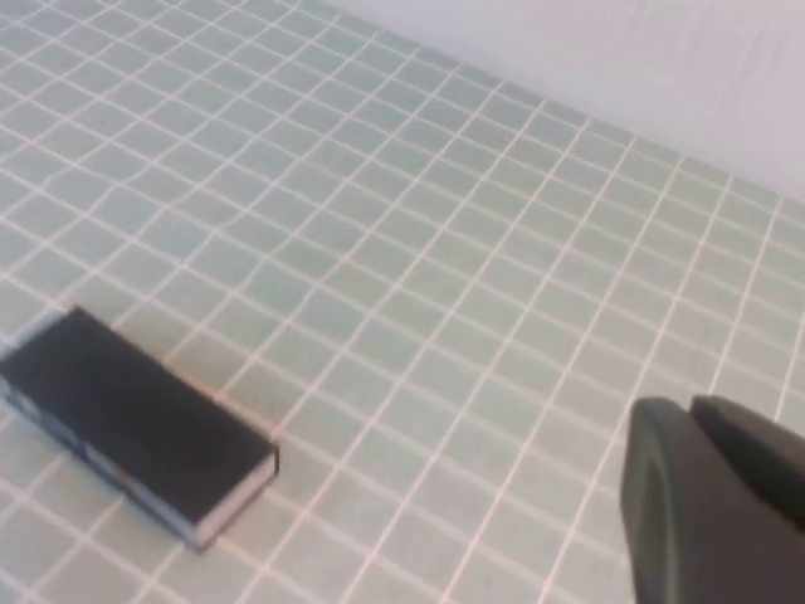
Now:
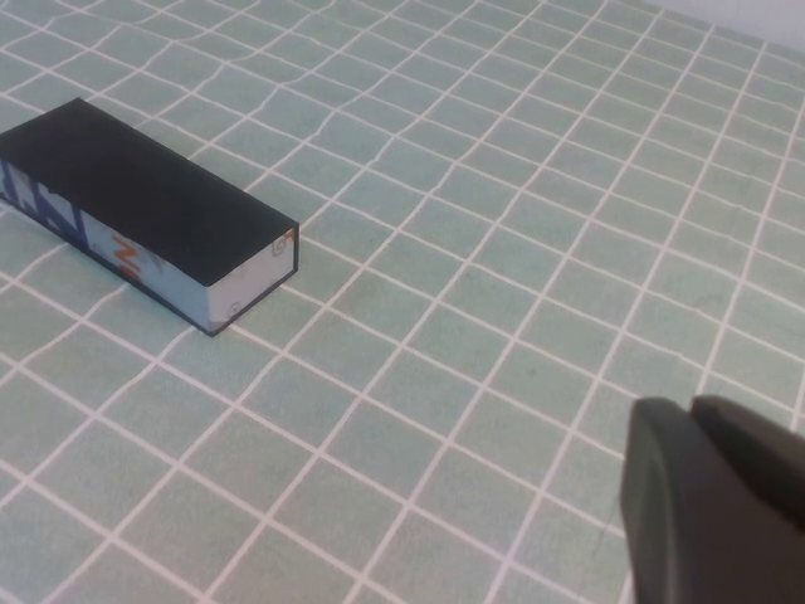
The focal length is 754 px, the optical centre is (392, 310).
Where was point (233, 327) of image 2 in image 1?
[220, 541]
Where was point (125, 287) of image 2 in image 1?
[122, 500]
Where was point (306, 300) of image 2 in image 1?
[287, 505]
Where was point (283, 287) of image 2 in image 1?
[266, 491]
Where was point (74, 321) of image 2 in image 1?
[79, 539]
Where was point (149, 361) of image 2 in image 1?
[144, 583]
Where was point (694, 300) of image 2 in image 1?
hidden
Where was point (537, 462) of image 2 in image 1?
out of view
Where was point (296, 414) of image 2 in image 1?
out of view
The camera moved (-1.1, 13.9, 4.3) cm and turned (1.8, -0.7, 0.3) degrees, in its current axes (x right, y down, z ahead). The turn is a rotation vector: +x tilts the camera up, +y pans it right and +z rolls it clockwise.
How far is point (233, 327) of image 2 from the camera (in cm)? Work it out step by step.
In image 1: (220, 541)
Lens distortion: small
Without the rotation = (220, 541) rotated by (-1.8, 0.7, -0.3) degrees = (229, 567)
Parallax in y = 567 − 327 = 240 px
Pixels from centre = 567 − 310 = 257 px
Depth = (focal length × move down − pixels from centre × move ahead) ÷ parallax = (754 × 13.9 − 257 × 4.3) ÷ 240 = (10480.6 − 1105.1) ÷ 240 = 9375.5 ÷ 240 = 39.1 cm
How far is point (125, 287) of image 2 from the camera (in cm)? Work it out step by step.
In image 1: (122, 500)
Lens distortion: small
Without the rotation = (122, 500) rotated by (-1.8, 0.7, -0.3) degrees = (131, 526)
Parallax in y = 526 − 287 = 239 px
Pixels from centre = 526 − 310 = 216 px
Depth = (focal length × move down − pixels from centre × move ahead) ÷ parallax = (754 × 13.9 − 216 × 4.3) ÷ 239 = (10480.6 − 928.8) ÷ 239 = 9551.8 ÷ 239 = 40.0 cm
